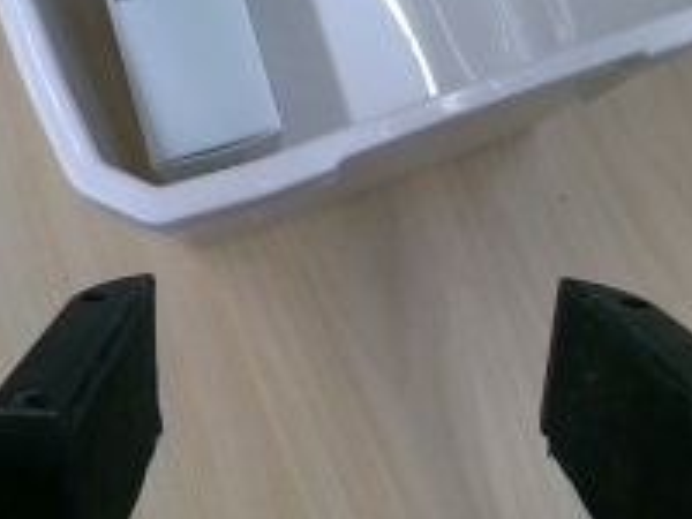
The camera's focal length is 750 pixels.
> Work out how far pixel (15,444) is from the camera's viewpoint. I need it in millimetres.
67 mm
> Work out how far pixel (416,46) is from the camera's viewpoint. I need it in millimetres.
298 mm
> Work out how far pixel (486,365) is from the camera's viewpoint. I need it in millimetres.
292 mm
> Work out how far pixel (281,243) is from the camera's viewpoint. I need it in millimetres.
284 mm
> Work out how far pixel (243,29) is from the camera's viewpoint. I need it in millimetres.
192 mm
